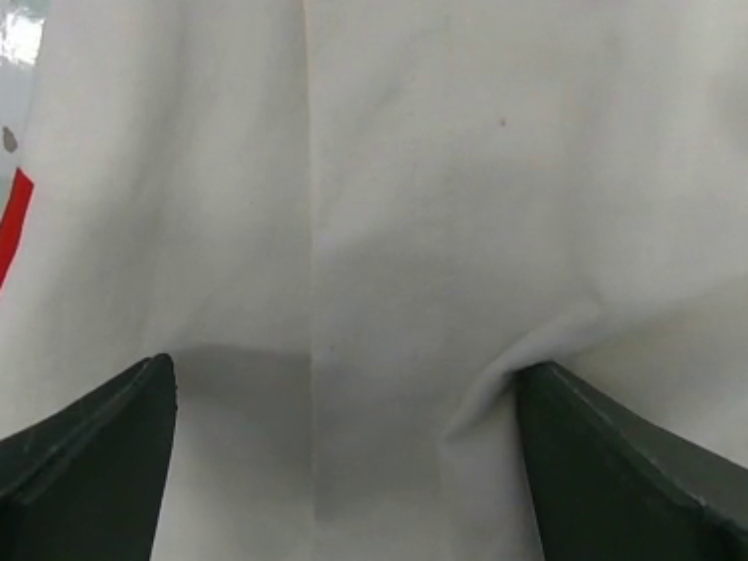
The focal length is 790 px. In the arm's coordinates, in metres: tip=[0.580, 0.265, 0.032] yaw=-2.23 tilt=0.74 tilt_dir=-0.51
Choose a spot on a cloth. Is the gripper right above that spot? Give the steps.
Cloth: pixel (439, 90)
Where the gripper would land: (343, 372)
Offset right in the image ≈ 0.017 m
Offset up in the image ≈ 0.053 m
Image right, in the arm's axes = (cos(yaw), sin(yaw)) = (cos(-2.23), sin(-2.23)) = (-0.612, -0.790)
Image up, in the arm's axes = (-sin(yaw), cos(yaw)) = (0.790, -0.612)
Move = offset right × image right + offset up × image up = 0.017 × (-0.612, -0.790) + 0.053 × (0.790, -0.612) = (0.031, -0.046) m
Goal = tip + move = (0.580, 0.265) + (0.031, -0.046) = (0.611, 0.219) m
Length of the move = √(0.031² + (-0.046)²) = 0.055 m
Lined up (within 0.02 m)? 0.055 ≥ 0.02, so no
